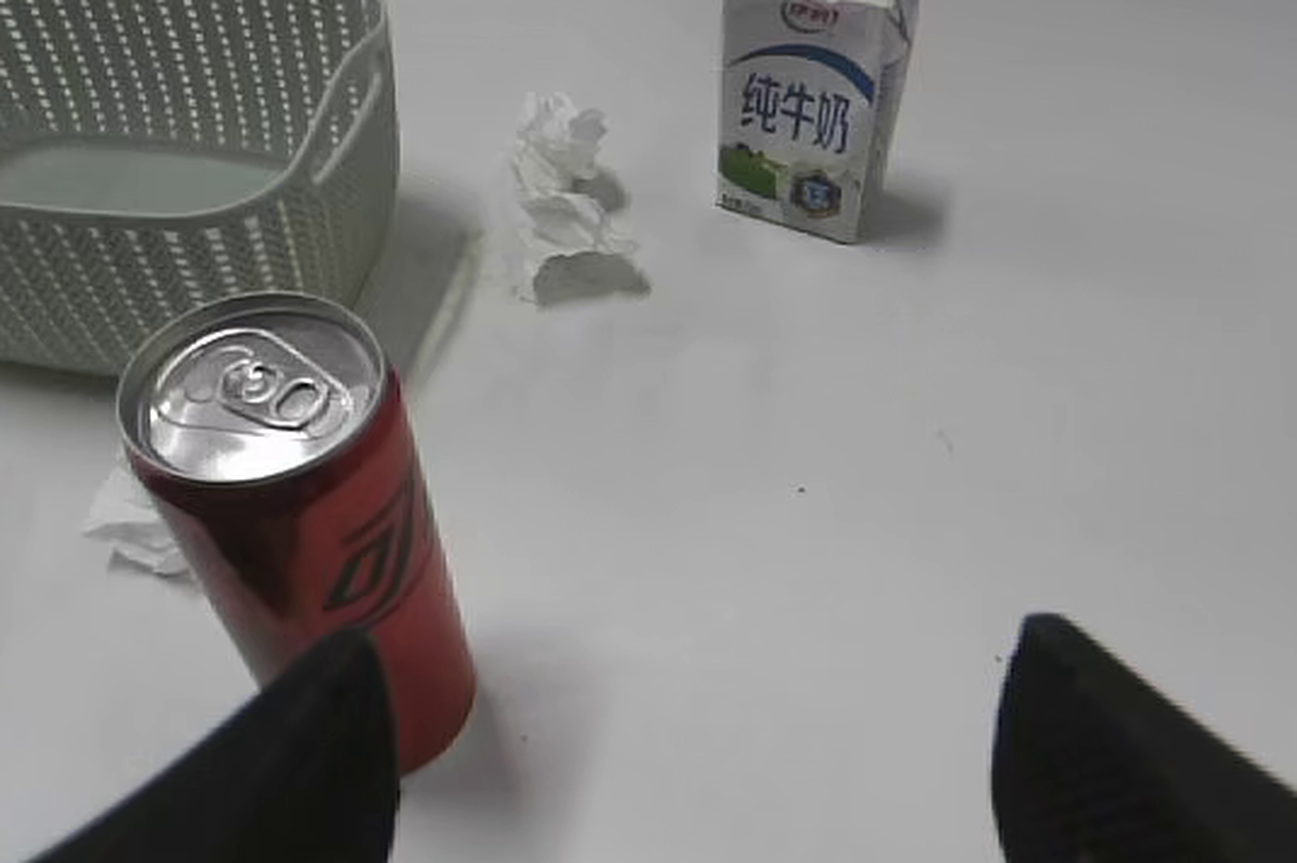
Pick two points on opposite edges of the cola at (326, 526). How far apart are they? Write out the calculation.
Actual size ≈ 5.4 cm
Opposite edges: (208, 597), (420, 470)
Size in pixels = √((420 - 208)² + (597 - 470)²) = 247 px
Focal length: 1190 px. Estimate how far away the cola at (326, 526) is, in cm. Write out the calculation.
Distance = focal length · actual size / size in pixels = 1190 · 5.4 / 247 = 26.0 cm
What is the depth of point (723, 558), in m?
0.395
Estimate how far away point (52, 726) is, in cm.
36.2
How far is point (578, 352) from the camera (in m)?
0.457
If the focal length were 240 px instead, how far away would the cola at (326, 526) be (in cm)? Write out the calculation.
Distance = focal length · actual size / size in pixels = 240 · 5.4 / 247 = 5.2 cm
